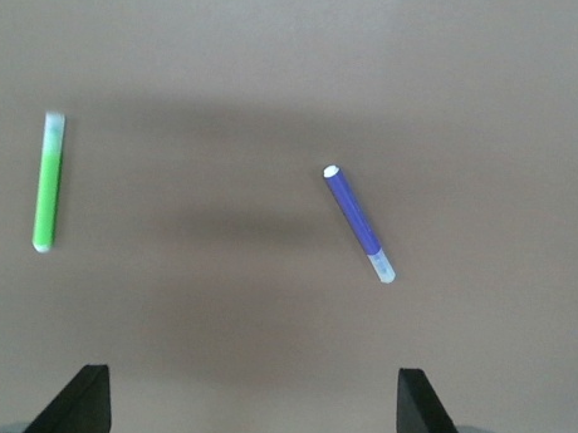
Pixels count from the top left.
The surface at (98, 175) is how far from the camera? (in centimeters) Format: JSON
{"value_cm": 44.6}
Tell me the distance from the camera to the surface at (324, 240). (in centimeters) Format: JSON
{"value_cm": 47.7}
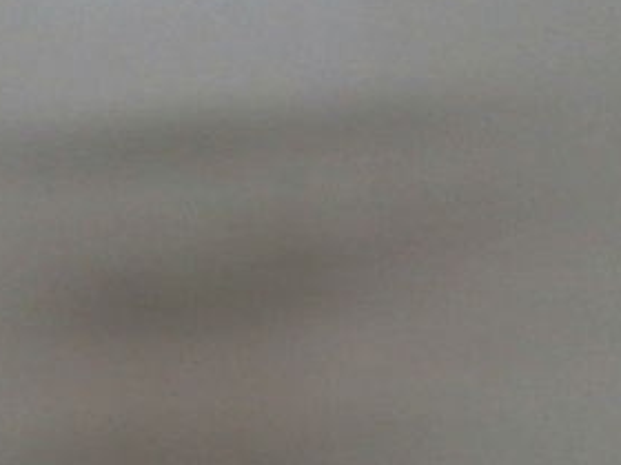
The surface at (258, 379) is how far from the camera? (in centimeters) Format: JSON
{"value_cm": 52.9}
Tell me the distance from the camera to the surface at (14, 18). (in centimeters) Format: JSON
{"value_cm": 45.3}
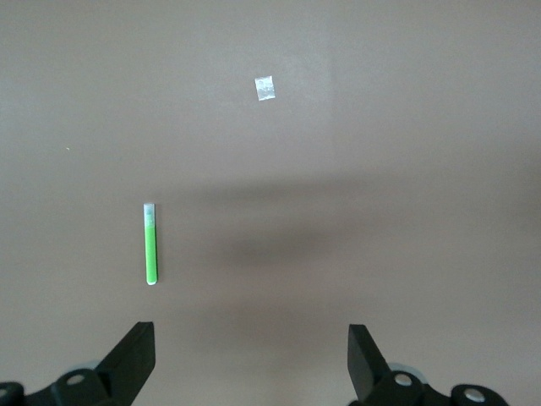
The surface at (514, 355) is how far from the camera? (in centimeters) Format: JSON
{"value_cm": 54.0}
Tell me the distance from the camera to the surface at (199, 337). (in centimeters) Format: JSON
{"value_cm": 55.4}
